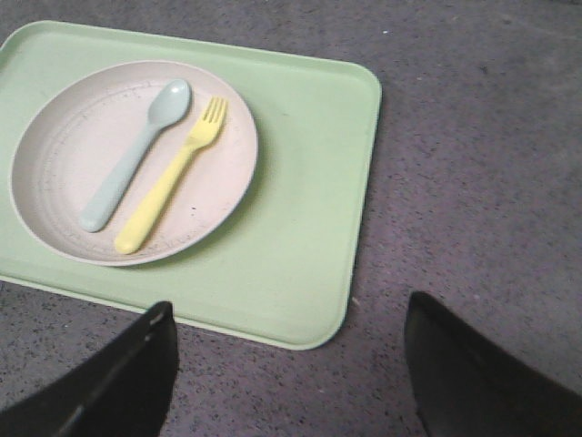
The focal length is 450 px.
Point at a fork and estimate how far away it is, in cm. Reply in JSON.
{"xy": [130, 238], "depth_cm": 34.5}
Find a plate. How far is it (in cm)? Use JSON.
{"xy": [71, 145], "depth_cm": 39.4}
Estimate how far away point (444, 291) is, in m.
0.328
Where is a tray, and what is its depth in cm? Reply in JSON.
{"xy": [267, 279], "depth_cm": 33.5}
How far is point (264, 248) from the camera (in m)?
0.347
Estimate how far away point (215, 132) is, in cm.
39.1
